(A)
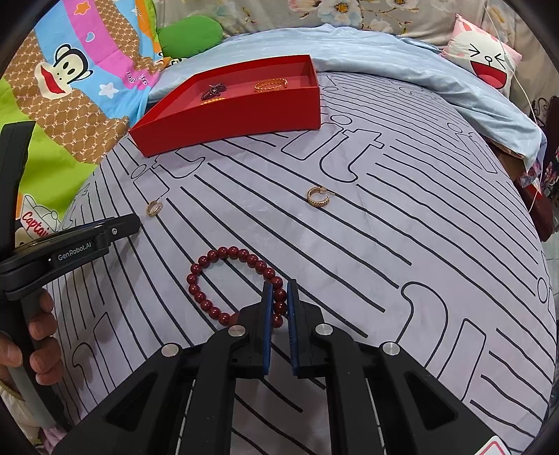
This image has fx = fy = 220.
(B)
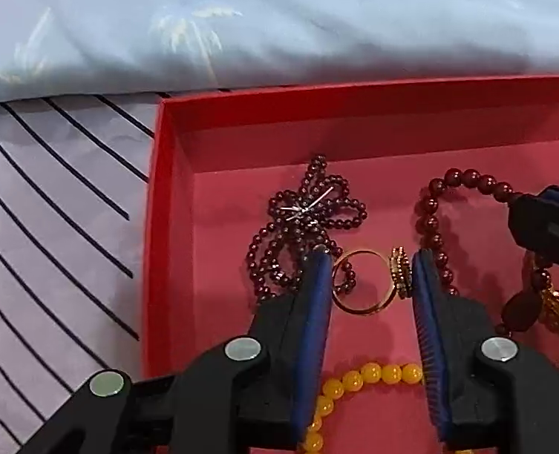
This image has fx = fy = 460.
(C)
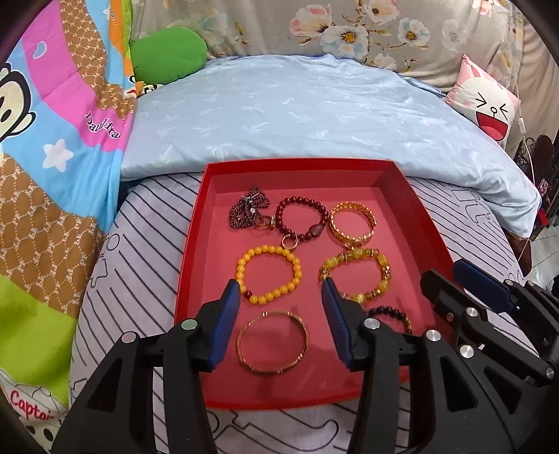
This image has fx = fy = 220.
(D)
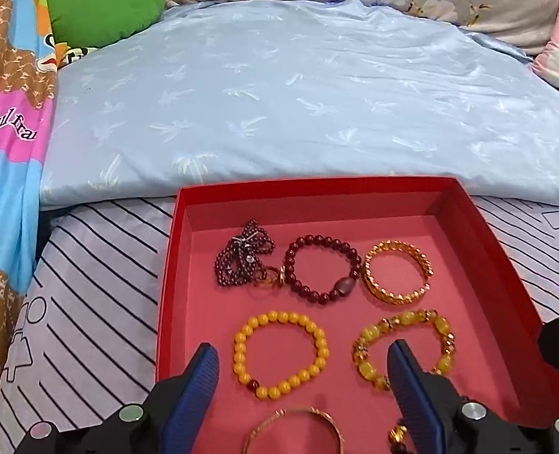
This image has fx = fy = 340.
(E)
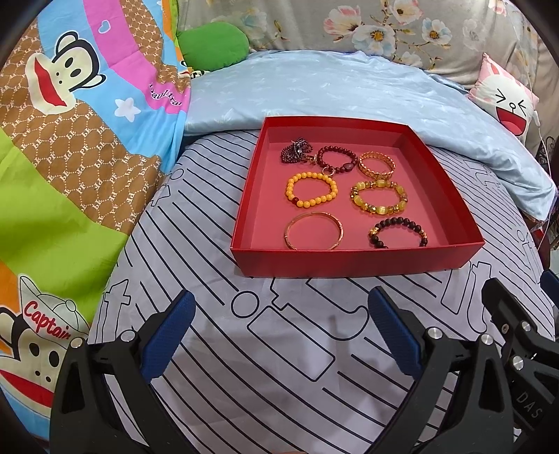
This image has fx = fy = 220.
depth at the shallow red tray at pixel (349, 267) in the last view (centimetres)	17.2
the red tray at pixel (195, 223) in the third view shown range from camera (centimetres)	19.2
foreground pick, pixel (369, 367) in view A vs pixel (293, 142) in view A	pixel (369, 367) in view A
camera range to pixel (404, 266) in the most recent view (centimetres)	16.9
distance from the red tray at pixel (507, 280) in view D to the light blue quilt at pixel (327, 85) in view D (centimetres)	33.3
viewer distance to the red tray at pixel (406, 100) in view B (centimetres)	15.9
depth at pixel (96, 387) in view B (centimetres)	7.5
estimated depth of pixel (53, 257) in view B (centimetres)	18.7
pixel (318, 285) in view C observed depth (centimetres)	19.8
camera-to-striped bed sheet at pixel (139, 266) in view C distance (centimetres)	20.5
